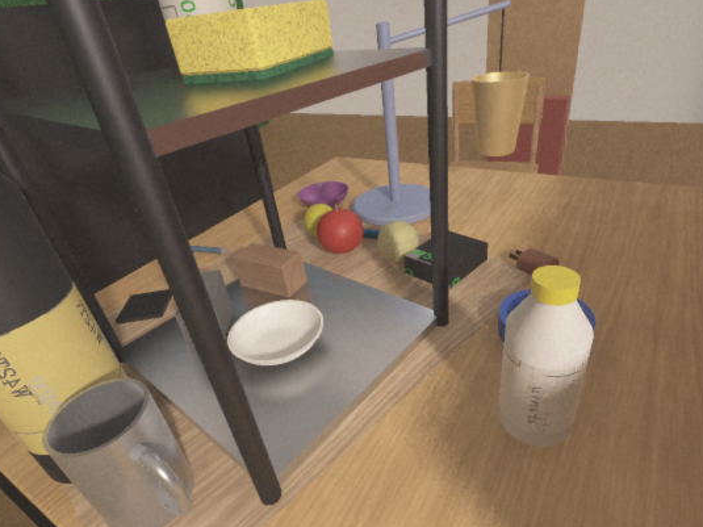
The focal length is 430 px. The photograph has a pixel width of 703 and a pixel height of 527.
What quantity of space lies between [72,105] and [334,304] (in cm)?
31.5

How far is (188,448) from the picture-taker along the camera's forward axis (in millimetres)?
379

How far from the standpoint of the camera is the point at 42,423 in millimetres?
328

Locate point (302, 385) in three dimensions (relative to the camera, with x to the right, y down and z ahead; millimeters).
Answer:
(-46, 117, 409)

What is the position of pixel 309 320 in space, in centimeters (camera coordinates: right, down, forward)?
(-4.6, 6.3, 47.5)

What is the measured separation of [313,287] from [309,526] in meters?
0.29

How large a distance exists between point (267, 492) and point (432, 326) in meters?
0.24

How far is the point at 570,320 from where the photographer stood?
0.28 meters

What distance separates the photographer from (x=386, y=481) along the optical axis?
328 mm

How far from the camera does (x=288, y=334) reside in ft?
1.55

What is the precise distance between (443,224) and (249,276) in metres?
0.27

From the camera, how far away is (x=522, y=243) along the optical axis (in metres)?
0.60

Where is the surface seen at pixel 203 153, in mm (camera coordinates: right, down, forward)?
(-348, -258, 1040)

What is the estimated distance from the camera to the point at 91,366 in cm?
34.1

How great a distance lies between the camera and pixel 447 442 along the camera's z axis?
0.35 m

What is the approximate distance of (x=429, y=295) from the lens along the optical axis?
528mm

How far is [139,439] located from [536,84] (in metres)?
2.14

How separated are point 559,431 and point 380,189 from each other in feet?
1.82
